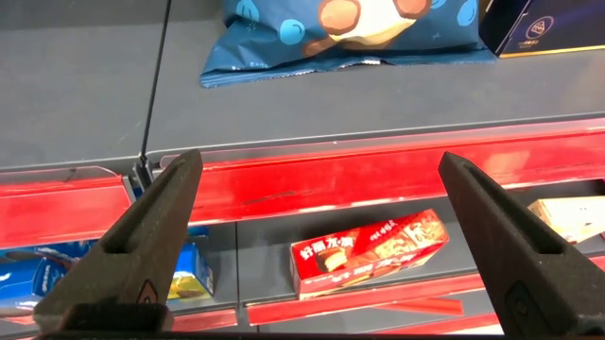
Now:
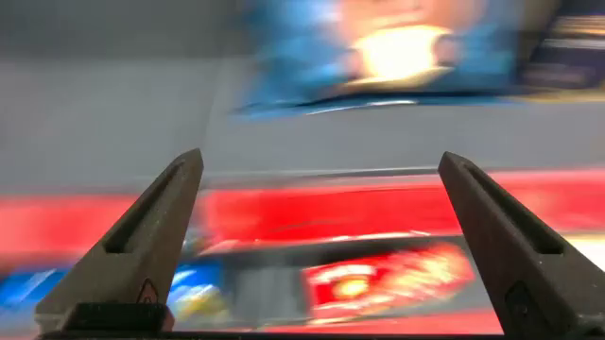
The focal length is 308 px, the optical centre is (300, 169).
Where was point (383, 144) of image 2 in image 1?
[352, 107]
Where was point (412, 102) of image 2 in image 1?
[379, 62]
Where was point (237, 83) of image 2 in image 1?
[194, 50]
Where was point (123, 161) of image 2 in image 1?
[68, 140]
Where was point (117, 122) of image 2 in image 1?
[59, 98]
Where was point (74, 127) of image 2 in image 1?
[7, 105]
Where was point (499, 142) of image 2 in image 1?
[470, 99]
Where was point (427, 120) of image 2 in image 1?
[397, 80]
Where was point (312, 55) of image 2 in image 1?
[270, 11]
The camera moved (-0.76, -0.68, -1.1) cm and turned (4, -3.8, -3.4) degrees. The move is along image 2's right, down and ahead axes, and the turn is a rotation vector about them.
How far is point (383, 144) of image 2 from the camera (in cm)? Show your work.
Same point in image 1: (352, 107)
Lens distortion: small
Corrected for the turn = (352, 107) rotated by (-4, 3.8, 3.4) degrees = (376, 132)
Disparity in y = 132 − 144 = -12 px
Pixels from centre = 132 − 169 = -37 px
Depth = (focal length × move down − pixels from centre × move ahead) / disparity = (308 × (-0.68) − (-37) × (-1.1)) / (-12) = (-209.44 − 40.7) / (-12) = -250.14 / (-12) = 20.8 cm
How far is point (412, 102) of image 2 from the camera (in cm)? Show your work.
Same point in image 1: (379, 62)
Lens distortion: small
Corrected for the turn = (379, 62) rotated by (-4, 3.8, 3.4) degrees = (405, 89)
Disparity in y = 89 − 102 = -13 px
Pixels from centre = 89 − 169 = -80 px
Depth = (focal length × move down − pixels from centre × move ahead) / disparity = (308 × (-0.68) − (-80) × (-1.1)) / (-13) = (-209.44 − 88) / (-13) = -297.44 / (-13) = 22.9 cm
